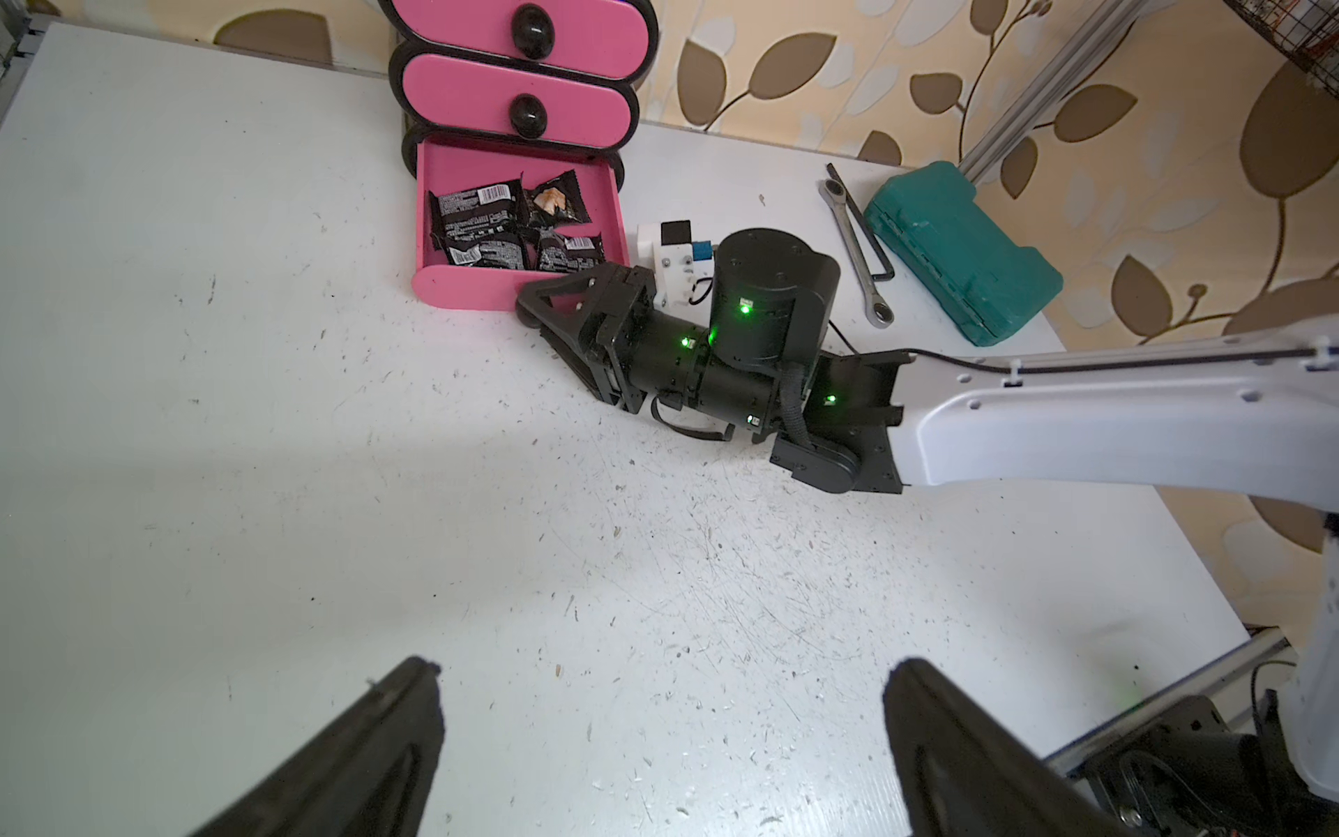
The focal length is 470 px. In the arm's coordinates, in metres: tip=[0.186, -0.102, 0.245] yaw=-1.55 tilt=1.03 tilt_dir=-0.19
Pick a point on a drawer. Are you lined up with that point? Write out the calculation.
Drawer: at (583, 36)
Spot straight below the gripper: (543, 699)
Gap right in the image: about -0.038 m, ignoring height (the point only appears right of the landing spot because of the viewpoint)
Gap up in the image: about 0.402 m
Image right, in the arm's axes = (cos(yaw), sin(yaw)) = (cos(-1.55), sin(-1.55)) = (0.021, -1.000)
Image up, in the arm's axes = (-sin(yaw), cos(yaw)) = (1.000, 0.021)
Move = gap right * image right + gap up * image up = -0.038 * (0.021, -1.000) + 0.402 * (1.000, 0.021) = (0.401, 0.046) m
New position = tip + move = (0.186, -0.102) + (0.401, 0.046) = (0.587, -0.056) m
Distance to move = sqrt(0.401^2 + 0.046^2) = 0.404 m
Lined up (within 0.02 m)? 0.404 >= 0.02, so no
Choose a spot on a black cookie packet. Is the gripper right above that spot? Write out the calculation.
Black cookie packet: at (569, 254)
Spot straight below the gripper: (543, 699)
Gap right in the image: about -0.021 m, ignoring height (the point only appears right of the landing spot because of the viewpoint)
Gap up in the image: about 0.323 m
Image right, in the arm's axes = (cos(yaw), sin(yaw)) = (cos(-1.55), sin(-1.55)) = (0.021, -1.000)
Image up, in the arm's axes = (-sin(yaw), cos(yaw)) = (1.000, 0.021)
Move = gap right * image right + gap up * image up = -0.021 * (0.021, -1.000) + 0.323 * (1.000, 0.021) = (0.323, 0.028) m
New position = tip + move = (0.186, -0.102) + (0.323, 0.028) = (0.509, -0.074) m
Distance to move = sqrt(0.323^2 + 0.028^2) = 0.324 m
Lined up (within 0.02 m)? 0.324 >= 0.02, so no
